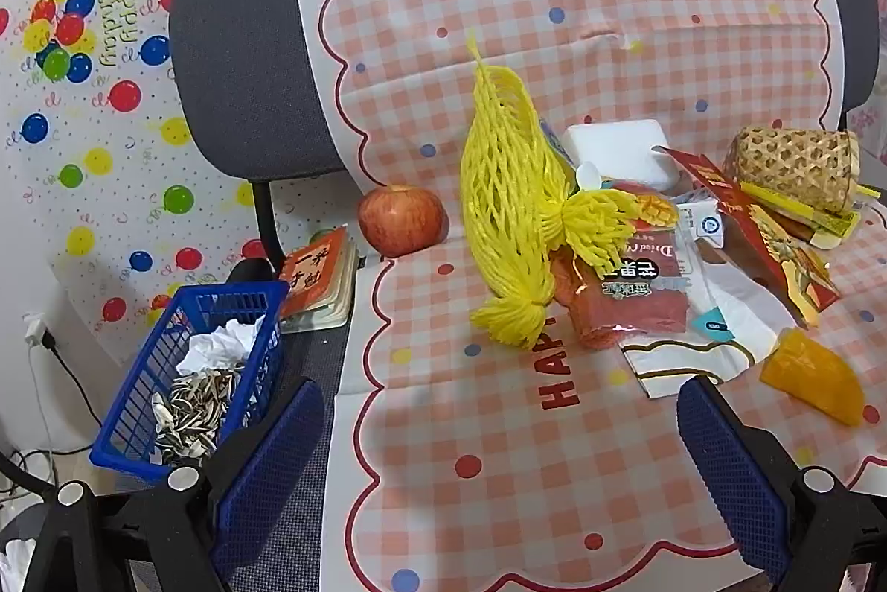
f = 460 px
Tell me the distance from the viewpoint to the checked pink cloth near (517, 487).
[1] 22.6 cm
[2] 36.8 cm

[1]

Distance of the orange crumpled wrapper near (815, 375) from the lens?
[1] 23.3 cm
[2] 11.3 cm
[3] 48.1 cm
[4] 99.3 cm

[1]

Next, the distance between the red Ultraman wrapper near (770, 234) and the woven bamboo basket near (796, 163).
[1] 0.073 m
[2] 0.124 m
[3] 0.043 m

[2]

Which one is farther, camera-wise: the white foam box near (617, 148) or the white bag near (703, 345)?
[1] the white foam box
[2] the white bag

[1]

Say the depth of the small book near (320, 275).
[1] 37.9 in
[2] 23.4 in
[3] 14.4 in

[3]

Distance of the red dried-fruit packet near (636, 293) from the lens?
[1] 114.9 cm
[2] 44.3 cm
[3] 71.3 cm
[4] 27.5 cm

[4]

